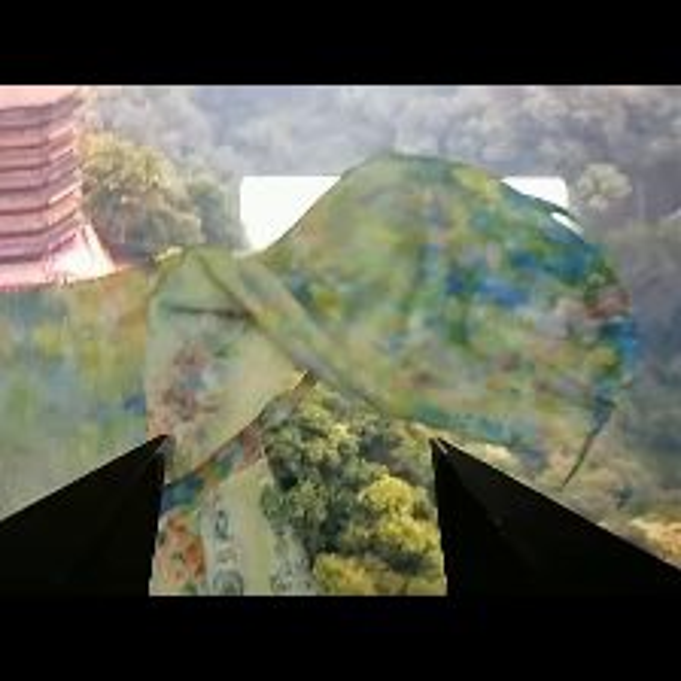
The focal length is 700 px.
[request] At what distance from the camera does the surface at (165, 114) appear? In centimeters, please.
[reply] The depth is 47.5 cm.
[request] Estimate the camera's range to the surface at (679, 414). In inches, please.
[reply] Approximately 15.6 in.
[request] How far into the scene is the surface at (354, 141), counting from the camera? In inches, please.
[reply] Maybe 17.8 in.
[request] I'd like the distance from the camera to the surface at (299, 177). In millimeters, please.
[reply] Somewhere near 450 mm.
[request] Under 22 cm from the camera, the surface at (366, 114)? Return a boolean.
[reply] False
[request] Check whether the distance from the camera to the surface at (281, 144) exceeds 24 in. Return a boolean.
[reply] False
